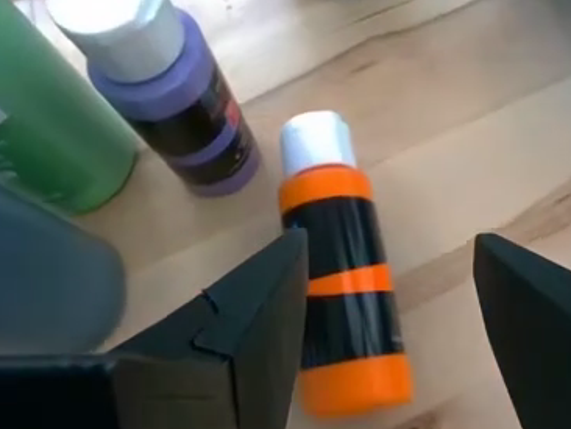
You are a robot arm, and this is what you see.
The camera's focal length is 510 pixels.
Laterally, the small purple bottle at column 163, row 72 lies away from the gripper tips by 0.059 meters to the left.
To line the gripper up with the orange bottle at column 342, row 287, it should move 0.011 meters to the left and 0.032 meters down.
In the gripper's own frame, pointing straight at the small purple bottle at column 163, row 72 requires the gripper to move up.
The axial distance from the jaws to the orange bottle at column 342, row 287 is 0.034 meters.
